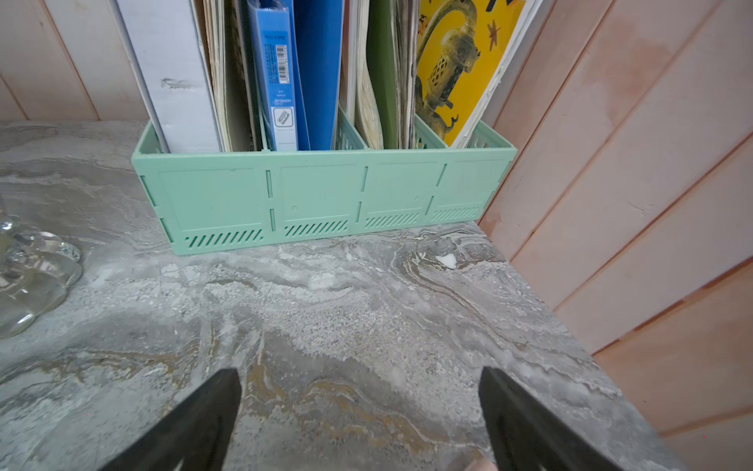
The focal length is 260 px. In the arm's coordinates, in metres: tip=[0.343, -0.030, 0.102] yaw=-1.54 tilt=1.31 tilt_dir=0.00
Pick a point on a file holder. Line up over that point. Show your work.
File holder: at (317, 195)
Going straight down, the gripper lands at: (343, 449)
Gap right in the picture ≈ -0.035 m
Gap up in the picture ≈ 0.150 m
Picture right, in the arm's axes = (cos(yaw), sin(yaw)) = (cos(-1.54), sin(-1.54)) = (0.031, -1.000)
Picture up, in the arm's axes = (-sin(yaw), cos(yaw)) = (1.000, 0.031)
Move = gap right × picture right + gap up × picture up = -0.035 × (0.031, -1.000) + 0.150 × (1.000, 0.031) = (0.149, 0.040) m
New position = tip + move = (0.343, -0.030) + (0.149, 0.040) = (0.492, 0.010) m
Length of the move = √(0.149² + 0.040²) = 0.154 m
Lined up before moving (within 0.02 m)? 0.154 ≥ 0.02, so no
